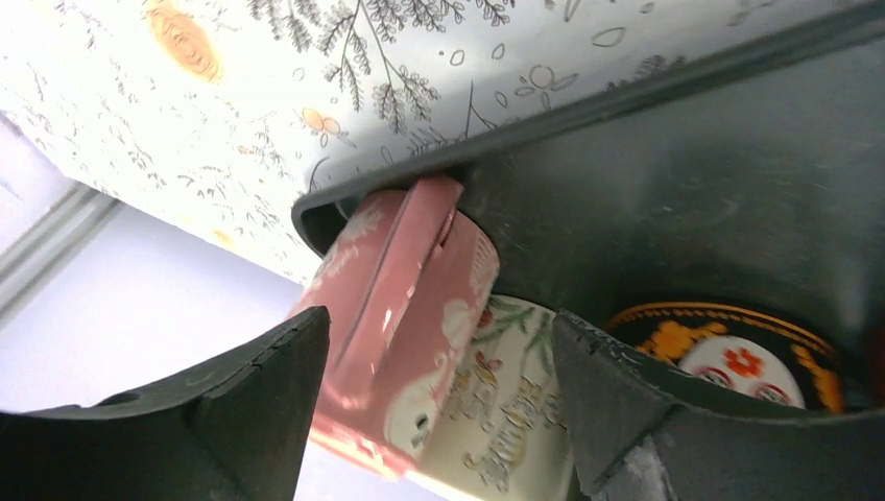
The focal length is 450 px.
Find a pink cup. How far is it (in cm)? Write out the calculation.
Position in the image: (407, 273)
Endpoints: (329, 449), (443, 178)
Size in the image = sqrt((443 - 329)**2 + (449 - 178)**2) = 294 px
Actual size ~ 12.0 cm
Distance = focal length * actual size / size in the image = 450 * 12.0 / 294 = 18.4 cm
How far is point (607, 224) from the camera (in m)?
0.188
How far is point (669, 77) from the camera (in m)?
0.108
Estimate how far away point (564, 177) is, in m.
0.177
